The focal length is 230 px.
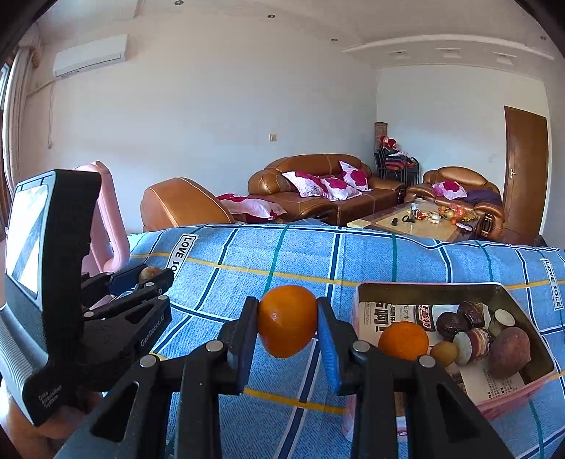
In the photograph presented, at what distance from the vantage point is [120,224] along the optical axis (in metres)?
0.256

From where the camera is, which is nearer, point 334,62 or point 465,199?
point 465,199

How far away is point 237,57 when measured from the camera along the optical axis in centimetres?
203.5

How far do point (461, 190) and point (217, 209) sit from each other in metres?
3.183

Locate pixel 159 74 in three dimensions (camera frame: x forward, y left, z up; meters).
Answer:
(1.604, 1.233, 1.591)

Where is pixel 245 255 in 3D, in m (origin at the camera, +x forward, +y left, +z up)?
(0.314, 0.052, -0.036)

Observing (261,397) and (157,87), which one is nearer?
(261,397)

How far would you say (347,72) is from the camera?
310.1 cm

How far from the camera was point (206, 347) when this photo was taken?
72mm

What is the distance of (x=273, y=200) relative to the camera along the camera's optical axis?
210.3 cm

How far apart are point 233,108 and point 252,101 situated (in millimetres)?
273

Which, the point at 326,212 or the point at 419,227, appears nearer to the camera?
the point at 419,227

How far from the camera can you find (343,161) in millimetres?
3053

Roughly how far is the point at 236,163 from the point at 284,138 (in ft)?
2.476

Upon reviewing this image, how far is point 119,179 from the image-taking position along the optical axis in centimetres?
168.0

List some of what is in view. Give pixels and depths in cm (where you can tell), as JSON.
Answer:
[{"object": "wooden door", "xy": [525, 172]}, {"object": "low coffee table", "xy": [421, 230], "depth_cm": 129.4}, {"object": "small yellow fruit", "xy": [443, 352], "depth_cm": 13.8}, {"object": "brown fruit", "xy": [148, 272]}, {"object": "pink tin", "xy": [518, 311]}]

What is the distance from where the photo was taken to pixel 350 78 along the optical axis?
125.41 inches

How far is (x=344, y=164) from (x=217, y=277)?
2993mm
